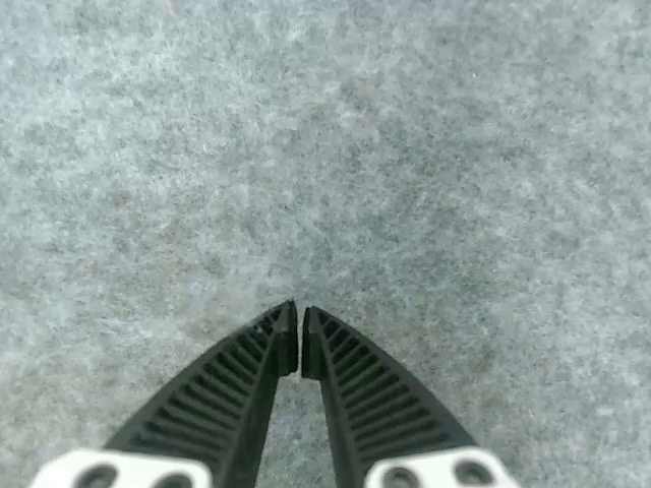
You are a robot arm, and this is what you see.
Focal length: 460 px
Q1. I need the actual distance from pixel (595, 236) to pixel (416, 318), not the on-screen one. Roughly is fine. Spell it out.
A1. Six centimetres

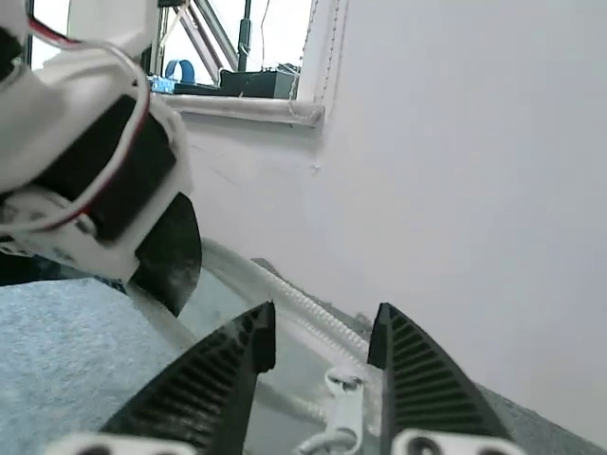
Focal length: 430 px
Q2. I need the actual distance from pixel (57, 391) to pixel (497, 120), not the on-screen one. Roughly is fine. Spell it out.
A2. Forty-nine centimetres

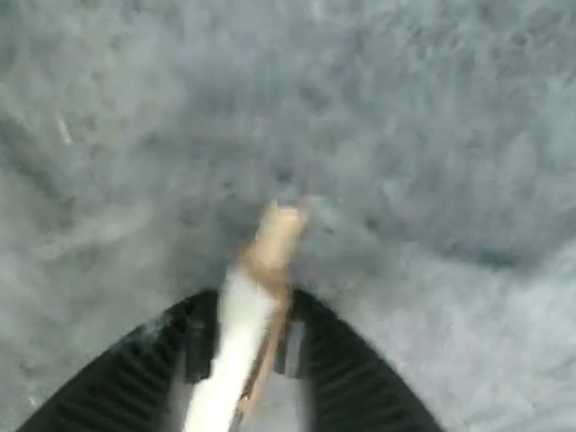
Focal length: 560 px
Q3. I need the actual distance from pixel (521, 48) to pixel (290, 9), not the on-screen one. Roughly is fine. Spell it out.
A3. Four centimetres

